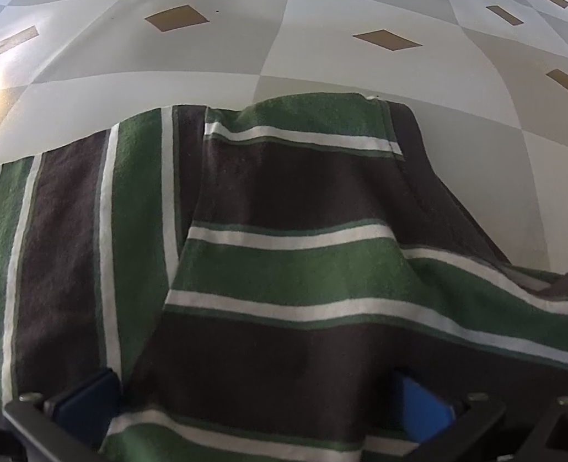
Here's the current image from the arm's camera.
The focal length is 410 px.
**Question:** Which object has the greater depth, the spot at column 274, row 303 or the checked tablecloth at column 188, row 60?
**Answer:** the checked tablecloth at column 188, row 60

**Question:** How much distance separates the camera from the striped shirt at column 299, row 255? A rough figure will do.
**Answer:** around 164 mm

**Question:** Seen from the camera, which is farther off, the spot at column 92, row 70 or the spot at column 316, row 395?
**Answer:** the spot at column 92, row 70

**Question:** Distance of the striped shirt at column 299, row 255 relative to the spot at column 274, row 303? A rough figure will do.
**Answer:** around 22 mm

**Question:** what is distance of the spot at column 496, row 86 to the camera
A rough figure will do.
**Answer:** around 256 mm

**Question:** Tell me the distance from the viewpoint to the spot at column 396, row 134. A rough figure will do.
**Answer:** around 195 mm

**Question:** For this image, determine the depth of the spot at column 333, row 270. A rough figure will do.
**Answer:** around 157 mm

